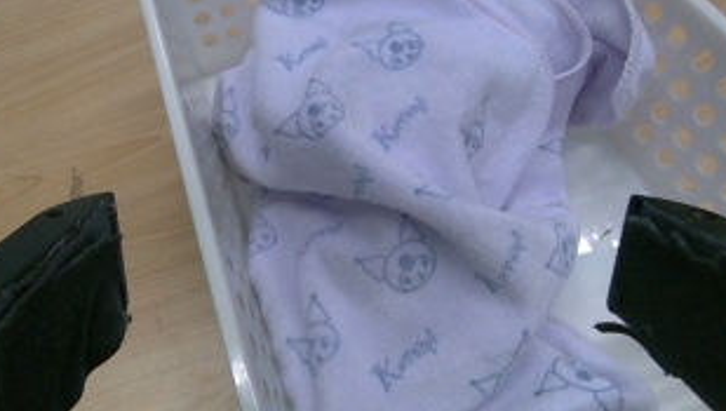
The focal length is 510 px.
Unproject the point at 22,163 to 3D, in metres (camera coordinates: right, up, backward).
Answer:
(-0.200, 0.025, -0.281)

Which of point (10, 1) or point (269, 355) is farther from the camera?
point (10, 1)

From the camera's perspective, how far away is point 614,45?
0.236 m

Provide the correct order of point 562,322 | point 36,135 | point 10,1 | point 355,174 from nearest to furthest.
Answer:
1. point 355,174
2. point 562,322
3. point 36,135
4. point 10,1

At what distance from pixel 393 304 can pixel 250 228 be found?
0.087 meters

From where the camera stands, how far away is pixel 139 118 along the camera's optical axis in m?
0.294

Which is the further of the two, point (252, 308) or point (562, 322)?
point (562, 322)

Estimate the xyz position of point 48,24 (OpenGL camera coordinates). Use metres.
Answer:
(-0.221, 0.127, -0.337)

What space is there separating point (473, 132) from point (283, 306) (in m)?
0.103

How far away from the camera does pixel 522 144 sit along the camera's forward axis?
227 mm

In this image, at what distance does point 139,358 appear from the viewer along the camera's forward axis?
22.8 centimetres

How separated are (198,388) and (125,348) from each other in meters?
0.042

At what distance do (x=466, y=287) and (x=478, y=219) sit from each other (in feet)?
0.088

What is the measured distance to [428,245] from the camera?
0.189m

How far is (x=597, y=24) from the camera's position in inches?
9.46

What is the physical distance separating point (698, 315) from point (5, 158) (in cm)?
33.5

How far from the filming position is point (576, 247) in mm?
213

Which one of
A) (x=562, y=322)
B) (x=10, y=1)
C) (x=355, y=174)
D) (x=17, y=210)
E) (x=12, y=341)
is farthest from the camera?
(x=10, y=1)

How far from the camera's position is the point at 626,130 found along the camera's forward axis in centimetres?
26.1

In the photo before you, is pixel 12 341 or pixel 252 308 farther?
pixel 252 308

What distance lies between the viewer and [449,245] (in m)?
0.186

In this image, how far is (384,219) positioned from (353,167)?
0.079 ft

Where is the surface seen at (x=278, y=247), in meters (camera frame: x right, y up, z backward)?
(-0.036, -0.018, -0.212)
